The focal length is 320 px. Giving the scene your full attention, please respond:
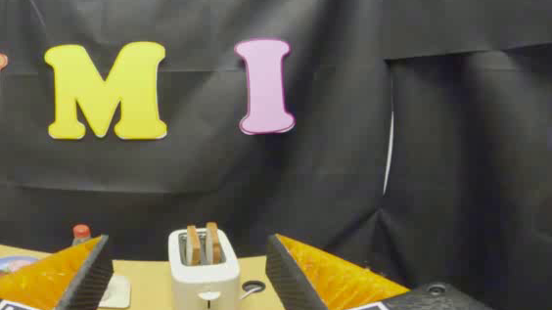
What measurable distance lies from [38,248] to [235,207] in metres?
0.648

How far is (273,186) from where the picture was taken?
3.197 ft

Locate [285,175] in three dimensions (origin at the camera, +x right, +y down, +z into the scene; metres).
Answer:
(0.031, 0.073, 0.981)

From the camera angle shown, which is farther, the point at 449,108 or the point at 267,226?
the point at 267,226

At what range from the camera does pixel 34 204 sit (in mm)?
724

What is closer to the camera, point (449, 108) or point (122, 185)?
point (449, 108)

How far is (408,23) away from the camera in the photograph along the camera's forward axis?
799 mm

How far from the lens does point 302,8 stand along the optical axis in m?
0.859

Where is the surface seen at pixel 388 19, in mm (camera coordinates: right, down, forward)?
(386, -463, 876)

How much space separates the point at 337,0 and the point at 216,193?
2.538ft

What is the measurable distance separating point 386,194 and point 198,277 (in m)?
0.708

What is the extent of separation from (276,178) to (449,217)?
0.544 metres

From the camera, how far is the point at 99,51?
2.355 feet

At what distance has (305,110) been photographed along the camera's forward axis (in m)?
0.942

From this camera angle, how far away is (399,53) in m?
0.862

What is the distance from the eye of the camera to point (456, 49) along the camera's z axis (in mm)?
658
